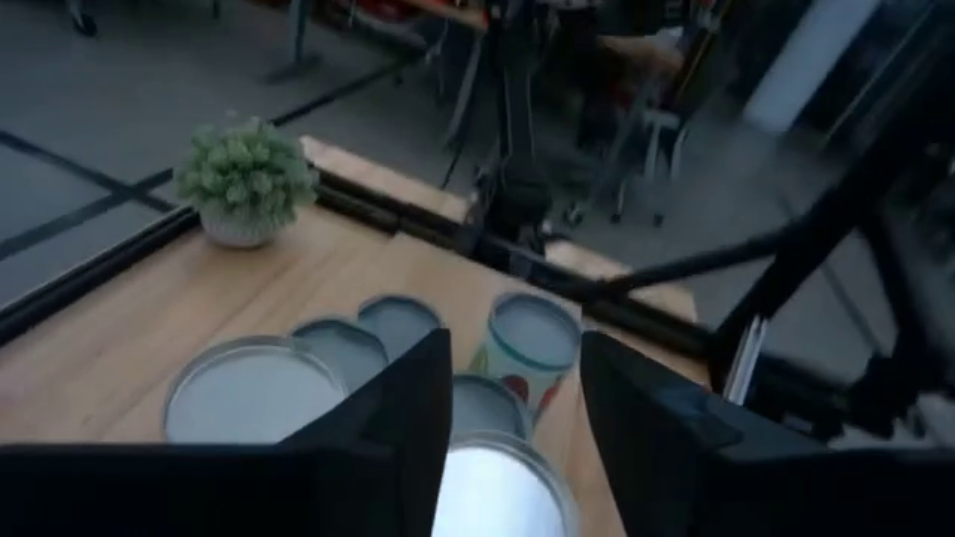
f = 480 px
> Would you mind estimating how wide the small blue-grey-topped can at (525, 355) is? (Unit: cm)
5.5 cm.
